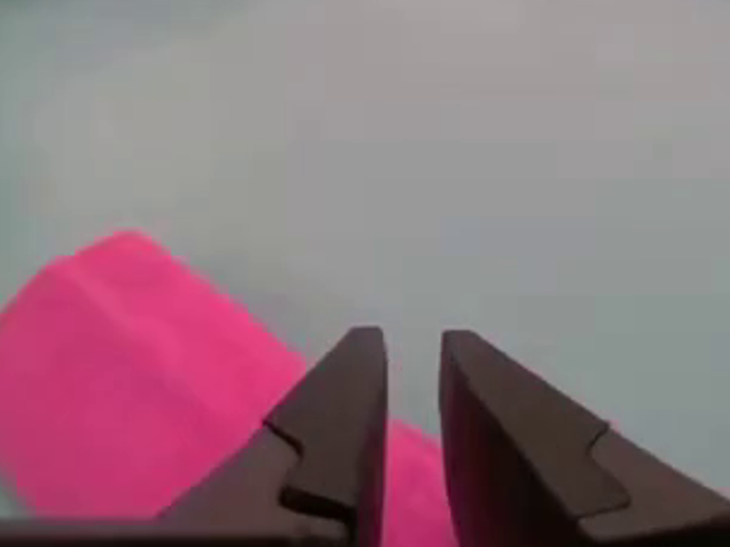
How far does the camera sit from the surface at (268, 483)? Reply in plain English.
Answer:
Roughly 6.5 cm from the viewpoint.
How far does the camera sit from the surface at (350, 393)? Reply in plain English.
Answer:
Roughly 8.3 cm from the viewpoint.
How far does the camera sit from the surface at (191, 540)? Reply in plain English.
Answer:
Roughly 3.6 cm from the viewpoint.
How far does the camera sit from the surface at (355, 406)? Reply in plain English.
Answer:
Roughly 8.1 cm from the viewpoint.
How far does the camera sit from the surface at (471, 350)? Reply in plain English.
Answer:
Roughly 9.7 cm from the viewpoint.
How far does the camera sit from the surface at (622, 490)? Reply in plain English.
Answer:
Roughly 6.5 cm from the viewpoint.
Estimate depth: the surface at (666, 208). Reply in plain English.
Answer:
24.7 cm, roughly.
